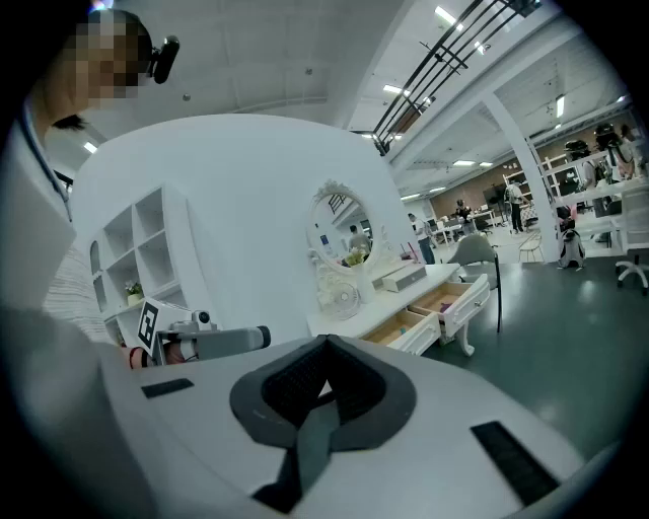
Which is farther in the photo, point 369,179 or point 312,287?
point 369,179

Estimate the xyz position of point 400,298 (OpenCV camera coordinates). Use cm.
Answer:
(38.9, 20.2, 75.4)

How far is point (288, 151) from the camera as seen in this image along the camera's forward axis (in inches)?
41.21

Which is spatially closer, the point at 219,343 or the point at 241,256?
the point at 219,343

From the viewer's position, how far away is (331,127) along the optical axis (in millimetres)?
1178

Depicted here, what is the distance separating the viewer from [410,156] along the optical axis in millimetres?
2601

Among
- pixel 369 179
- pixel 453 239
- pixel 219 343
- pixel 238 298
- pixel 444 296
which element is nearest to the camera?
pixel 219 343

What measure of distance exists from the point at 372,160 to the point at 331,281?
1145 millimetres

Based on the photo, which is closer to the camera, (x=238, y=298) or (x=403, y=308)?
(x=403, y=308)

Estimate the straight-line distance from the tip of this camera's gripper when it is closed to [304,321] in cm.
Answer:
95.2

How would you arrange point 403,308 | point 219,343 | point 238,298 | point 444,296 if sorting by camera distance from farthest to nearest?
point 238,298, point 444,296, point 403,308, point 219,343

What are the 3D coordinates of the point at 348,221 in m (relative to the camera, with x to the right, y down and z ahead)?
(0.165, -0.298, 1.141)

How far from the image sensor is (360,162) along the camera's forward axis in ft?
3.89

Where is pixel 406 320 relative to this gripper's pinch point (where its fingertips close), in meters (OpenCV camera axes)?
(0.421, 0.262, 0.610)

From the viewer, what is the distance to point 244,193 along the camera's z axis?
0.95m

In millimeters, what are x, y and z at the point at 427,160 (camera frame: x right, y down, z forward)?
(2633, -2613, 3161)

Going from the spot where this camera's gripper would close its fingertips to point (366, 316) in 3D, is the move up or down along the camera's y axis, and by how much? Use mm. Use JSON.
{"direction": "down", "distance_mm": 223}

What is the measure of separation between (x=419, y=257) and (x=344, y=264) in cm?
58.3

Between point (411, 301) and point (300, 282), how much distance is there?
667mm

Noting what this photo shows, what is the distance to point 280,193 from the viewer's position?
39.60 inches

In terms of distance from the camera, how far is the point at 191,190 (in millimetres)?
850

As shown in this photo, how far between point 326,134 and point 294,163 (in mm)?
472

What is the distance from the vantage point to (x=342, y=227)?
1.12 metres

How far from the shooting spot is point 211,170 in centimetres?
89.5

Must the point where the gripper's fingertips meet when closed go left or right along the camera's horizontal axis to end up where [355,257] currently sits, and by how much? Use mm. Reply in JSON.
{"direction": "right", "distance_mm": 167}

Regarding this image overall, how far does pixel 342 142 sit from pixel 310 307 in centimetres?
141.1

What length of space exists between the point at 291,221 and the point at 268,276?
398mm
